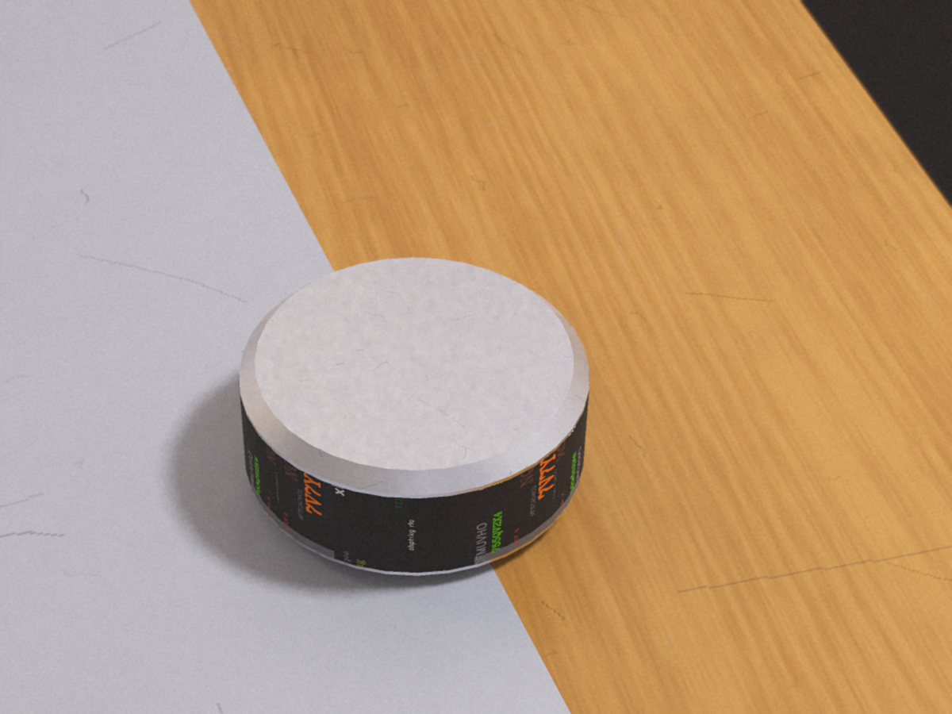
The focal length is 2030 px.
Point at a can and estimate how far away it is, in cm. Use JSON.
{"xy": [414, 416], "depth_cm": 47.4}
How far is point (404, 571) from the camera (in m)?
0.477
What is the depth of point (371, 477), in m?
0.461
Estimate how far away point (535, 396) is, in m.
0.480
